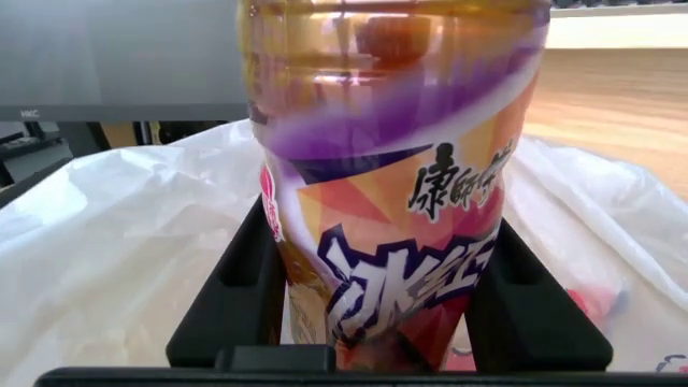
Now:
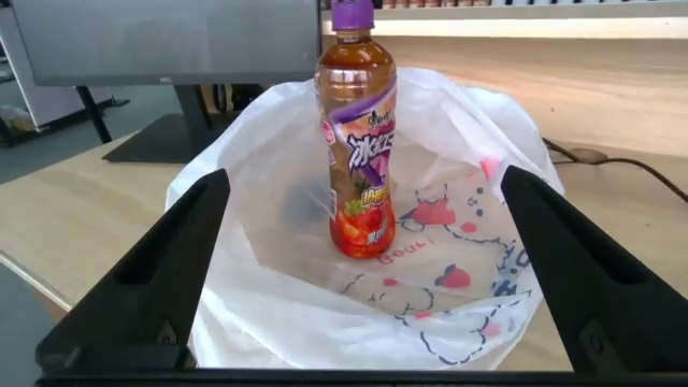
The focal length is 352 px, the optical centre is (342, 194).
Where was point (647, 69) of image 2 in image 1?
out of view
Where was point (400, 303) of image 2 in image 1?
out of view
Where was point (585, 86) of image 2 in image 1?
[673, 133]
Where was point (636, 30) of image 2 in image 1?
out of view
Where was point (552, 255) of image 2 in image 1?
on the gripper
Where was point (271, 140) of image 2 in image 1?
[102, 279]
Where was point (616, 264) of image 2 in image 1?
on the gripper
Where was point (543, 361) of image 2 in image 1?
out of view
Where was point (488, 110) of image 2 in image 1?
[590, 194]
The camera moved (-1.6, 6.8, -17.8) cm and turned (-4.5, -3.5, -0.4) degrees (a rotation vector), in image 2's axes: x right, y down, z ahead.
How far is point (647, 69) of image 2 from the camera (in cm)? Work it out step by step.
Match in image 1: out of view, so can't triangulate
Depth: about 41.2 cm
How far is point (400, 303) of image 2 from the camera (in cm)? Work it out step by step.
Match in image 1: out of view, so can't triangulate
Depth: about 28.7 cm
